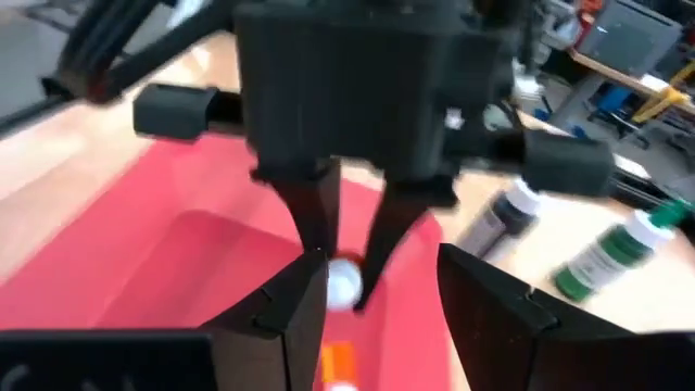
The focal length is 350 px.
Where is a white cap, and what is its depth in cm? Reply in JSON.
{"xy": [343, 289], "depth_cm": 13.6}
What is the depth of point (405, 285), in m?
0.261
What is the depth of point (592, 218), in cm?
44.0
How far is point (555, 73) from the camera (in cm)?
209.1
